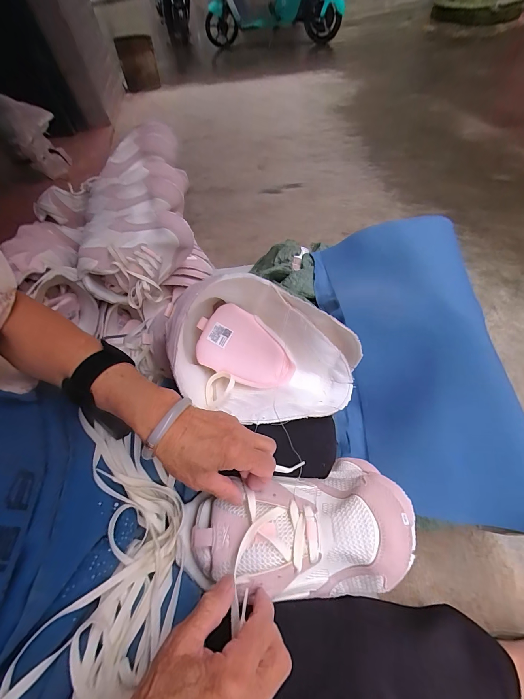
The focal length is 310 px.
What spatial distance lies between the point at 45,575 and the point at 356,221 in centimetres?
133.4

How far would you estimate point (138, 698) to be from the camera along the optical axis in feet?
0.64

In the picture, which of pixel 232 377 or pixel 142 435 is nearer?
pixel 142 435

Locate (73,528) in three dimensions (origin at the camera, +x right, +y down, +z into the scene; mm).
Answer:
(-178, 169, 289)

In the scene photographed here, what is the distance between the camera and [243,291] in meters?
0.37

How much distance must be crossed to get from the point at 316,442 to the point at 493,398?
14.68 inches

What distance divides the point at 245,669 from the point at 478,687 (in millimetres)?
390

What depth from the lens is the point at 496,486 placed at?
480mm

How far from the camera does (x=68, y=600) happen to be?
271 mm

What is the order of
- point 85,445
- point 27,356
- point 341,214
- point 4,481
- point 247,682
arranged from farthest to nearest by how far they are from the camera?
point 341,214 → point 85,445 → point 27,356 → point 4,481 → point 247,682

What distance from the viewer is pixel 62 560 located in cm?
27.1

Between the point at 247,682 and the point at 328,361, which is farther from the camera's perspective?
the point at 328,361

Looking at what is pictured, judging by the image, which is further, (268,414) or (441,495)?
(441,495)

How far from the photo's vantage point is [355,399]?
23.89 inches

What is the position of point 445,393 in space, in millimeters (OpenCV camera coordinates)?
(334, 81, 559)

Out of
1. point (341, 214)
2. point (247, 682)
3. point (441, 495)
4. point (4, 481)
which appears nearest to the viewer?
point (247, 682)

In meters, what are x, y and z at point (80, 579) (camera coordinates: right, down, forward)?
(-0.166, 0.210, 0.280)

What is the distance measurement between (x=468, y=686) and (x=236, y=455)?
0.42 metres

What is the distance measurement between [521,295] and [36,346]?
4.238 ft

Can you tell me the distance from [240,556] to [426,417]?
1.385 ft

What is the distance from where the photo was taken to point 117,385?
0.922ft

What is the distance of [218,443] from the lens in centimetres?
27.6

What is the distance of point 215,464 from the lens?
0.27m
